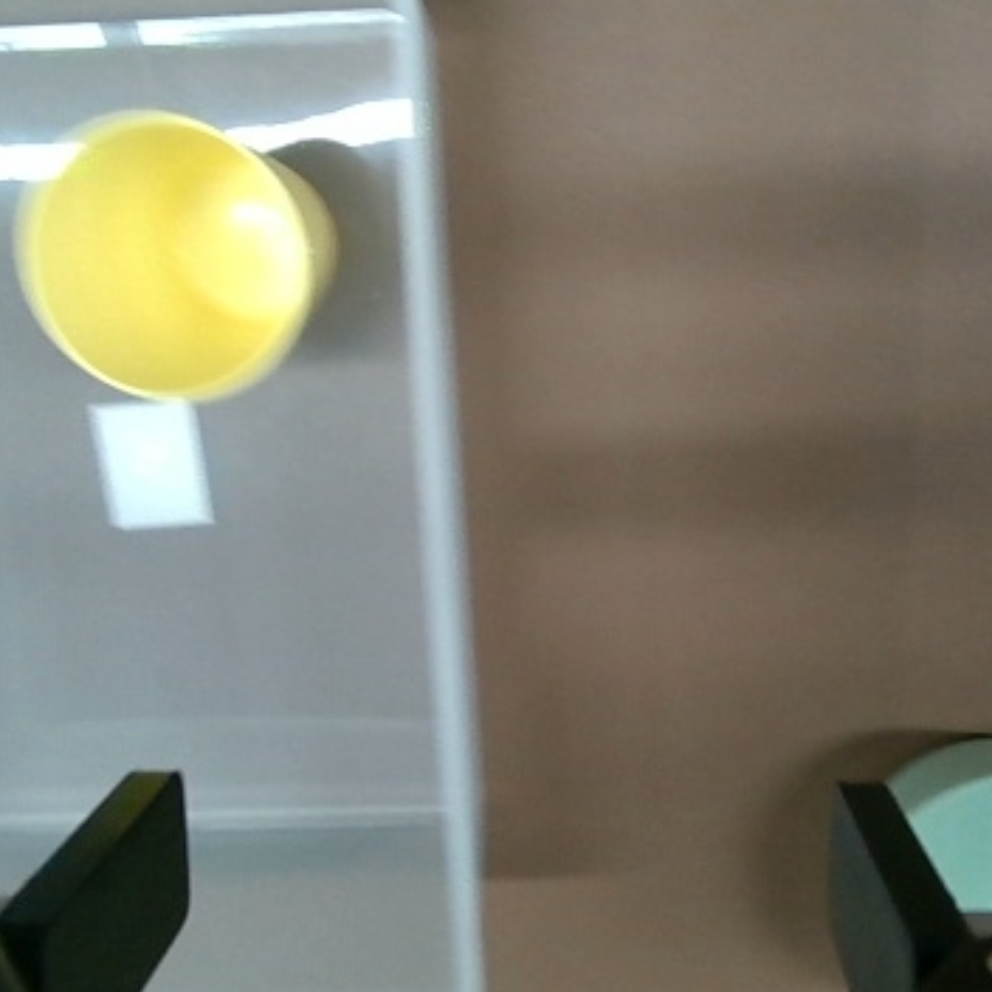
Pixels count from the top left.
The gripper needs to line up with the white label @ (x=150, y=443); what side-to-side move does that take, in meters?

0.145 meters to the left to line up with the white label @ (x=150, y=443).

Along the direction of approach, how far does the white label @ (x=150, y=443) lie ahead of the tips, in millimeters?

232 millimeters in the pointing direction.

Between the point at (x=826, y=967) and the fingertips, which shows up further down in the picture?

The point at (x=826, y=967) is further down in the picture.

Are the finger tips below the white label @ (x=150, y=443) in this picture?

Yes.

